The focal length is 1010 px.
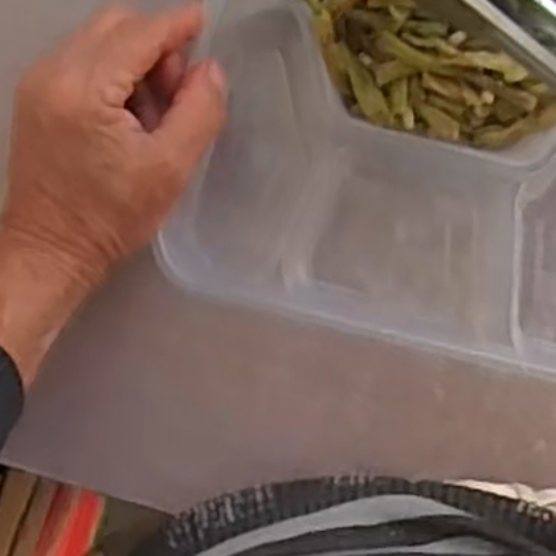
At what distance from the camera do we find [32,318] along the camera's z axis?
0.379m

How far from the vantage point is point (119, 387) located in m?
0.442

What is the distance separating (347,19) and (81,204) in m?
0.138

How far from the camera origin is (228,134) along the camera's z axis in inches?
17.03

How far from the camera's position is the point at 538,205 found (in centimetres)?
44.6

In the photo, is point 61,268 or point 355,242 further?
point 355,242

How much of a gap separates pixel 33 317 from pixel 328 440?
5.70 inches

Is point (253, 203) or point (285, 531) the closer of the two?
point (285, 531)

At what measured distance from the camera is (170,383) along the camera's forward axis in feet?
1.455

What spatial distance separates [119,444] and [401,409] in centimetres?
12.4

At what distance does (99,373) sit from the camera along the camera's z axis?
1.445ft

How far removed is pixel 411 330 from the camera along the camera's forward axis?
44.7 cm

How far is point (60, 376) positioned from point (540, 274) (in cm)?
21.5

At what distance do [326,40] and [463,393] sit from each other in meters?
0.165

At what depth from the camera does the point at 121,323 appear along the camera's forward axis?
439mm

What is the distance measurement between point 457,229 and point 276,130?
3.60 inches

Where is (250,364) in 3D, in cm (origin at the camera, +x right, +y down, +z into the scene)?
(-1.2, 3.8, 44.5)

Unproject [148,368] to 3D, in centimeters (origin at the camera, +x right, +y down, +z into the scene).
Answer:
(-5.6, 3.9, 44.2)

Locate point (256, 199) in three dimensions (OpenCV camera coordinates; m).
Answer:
(-0.009, -0.034, 0.436)

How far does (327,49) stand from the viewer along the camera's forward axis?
41.6cm
